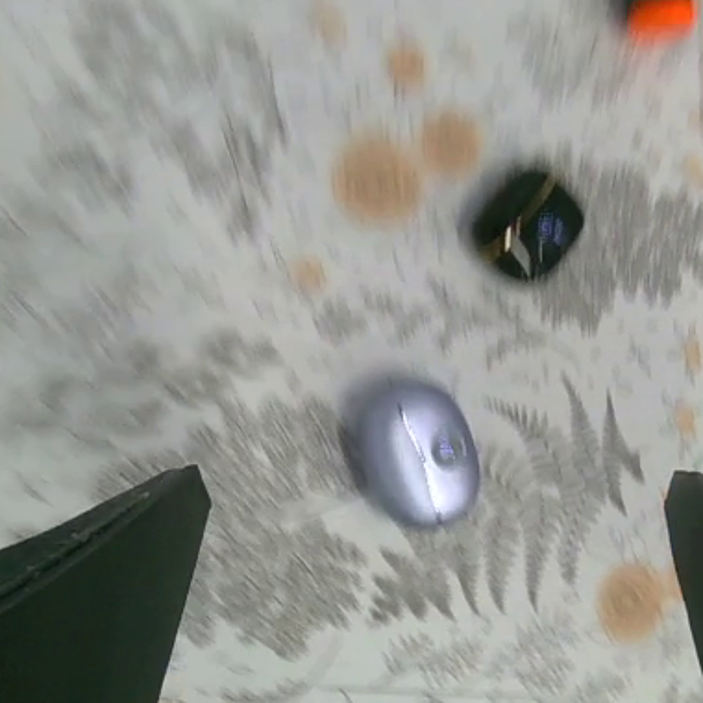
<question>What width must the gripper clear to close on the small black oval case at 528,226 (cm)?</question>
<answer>4.8 centimetres</answer>
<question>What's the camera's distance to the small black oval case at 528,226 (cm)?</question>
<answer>35.0 centimetres</answer>
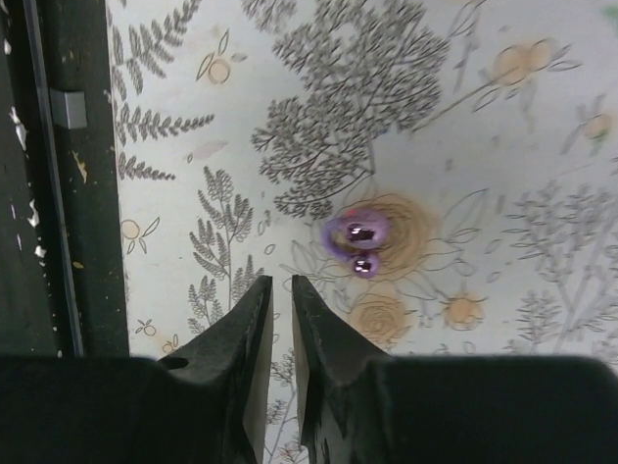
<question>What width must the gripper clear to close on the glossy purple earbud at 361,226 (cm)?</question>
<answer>2.5 centimetres</answer>
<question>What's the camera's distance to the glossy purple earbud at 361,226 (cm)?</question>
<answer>17.4 centimetres</answer>
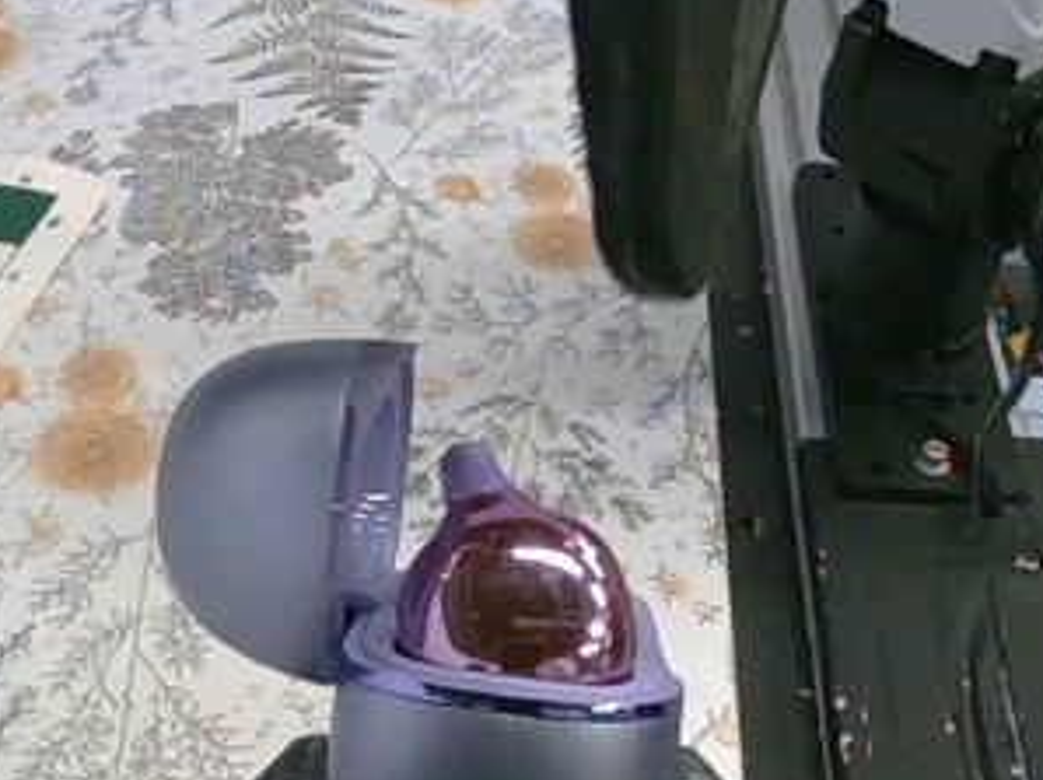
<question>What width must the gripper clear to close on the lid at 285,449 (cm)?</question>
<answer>1.8 centimetres</answer>
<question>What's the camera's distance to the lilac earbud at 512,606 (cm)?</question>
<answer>11.4 centimetres</answer>
